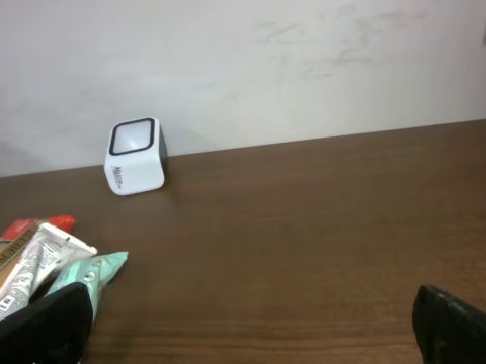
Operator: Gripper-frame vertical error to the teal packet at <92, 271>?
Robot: 14.5 cm down
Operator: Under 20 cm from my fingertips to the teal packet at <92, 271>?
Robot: no
